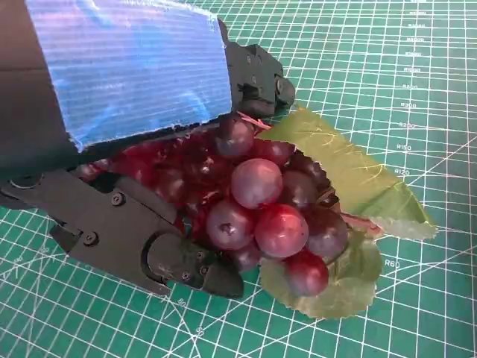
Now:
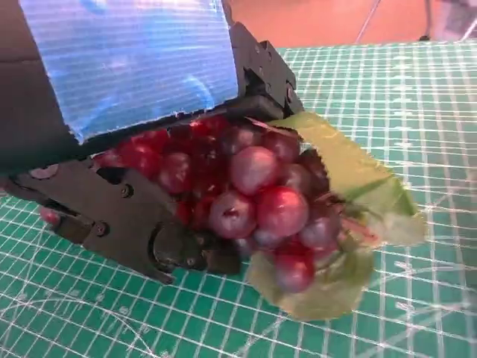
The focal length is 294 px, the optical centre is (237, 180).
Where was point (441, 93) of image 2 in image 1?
[456, 50]
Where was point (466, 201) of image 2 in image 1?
[461, 170]
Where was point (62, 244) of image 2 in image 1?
hidden
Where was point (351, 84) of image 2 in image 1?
[362, 35]
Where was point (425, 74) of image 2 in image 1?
[443, 25]
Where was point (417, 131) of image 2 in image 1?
[425, 94]
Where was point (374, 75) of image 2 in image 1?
[388, 25]
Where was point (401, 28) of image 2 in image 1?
out of view
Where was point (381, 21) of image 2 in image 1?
out of view
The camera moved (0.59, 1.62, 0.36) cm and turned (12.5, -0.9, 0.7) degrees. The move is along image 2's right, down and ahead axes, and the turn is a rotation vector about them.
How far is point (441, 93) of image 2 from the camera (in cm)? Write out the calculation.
Match in image 1: (456, 50)
Lens distortion: small
With the camera's turn undone = (456, 50) rotated by (-12.5, 0.9, -0.7) degrees = (447, 117)
Disparity in y = 117 - 93 = 24 px
Pixels from centre = 117 - 180 = -63 px
Depth = (focal length × move down - pixels from centre × move ahead) / disparity = (294 × 1.62 - (-63) × 0.36) / 24 = (476.28 - (-22.68)) / 24 = 498.96 / 24 = 20.8 cm
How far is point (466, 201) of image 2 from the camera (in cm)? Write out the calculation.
Match in image 1: (461, 170)
Lens distortion: small
With the camera's turn undone = (461, 170) rotated by (-12.5, 0.9, -0.7) degrees = (472, 232)
Disparity in y = 232 - 201 = 31 px
Pixels from centre = 232 - 180 = 52 px
Depth = (focal length × move down - pixels from centre × move ahead) / disparity = (294 × 1.62 - 52 × 0.36) / 31 = (476.28 - 18.72) / 31 = 457.56 / 31 = 14.8 cm
